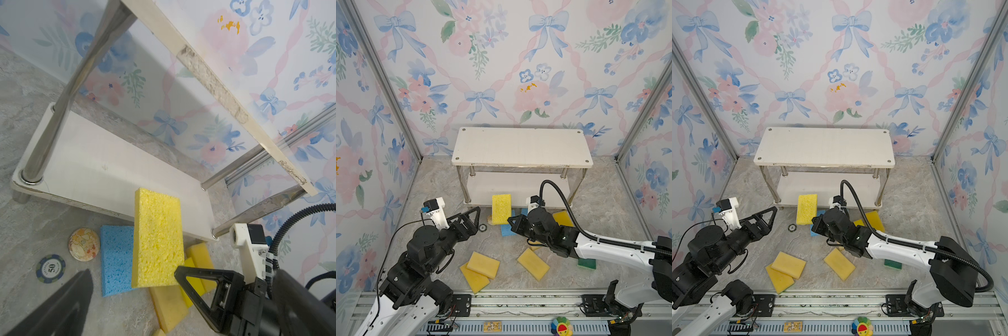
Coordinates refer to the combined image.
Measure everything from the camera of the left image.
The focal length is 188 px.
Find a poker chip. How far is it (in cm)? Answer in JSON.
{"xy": [50, 268], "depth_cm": 29.9}
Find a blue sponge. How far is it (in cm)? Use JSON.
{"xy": [116, 259], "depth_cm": 36.8}
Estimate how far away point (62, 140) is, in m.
0.356
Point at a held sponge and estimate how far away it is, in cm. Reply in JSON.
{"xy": [157, 241], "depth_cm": 26.1}
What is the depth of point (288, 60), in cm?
63.3
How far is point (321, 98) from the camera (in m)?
0.775
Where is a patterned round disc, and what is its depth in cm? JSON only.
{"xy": [84, 244], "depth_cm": 34.8}
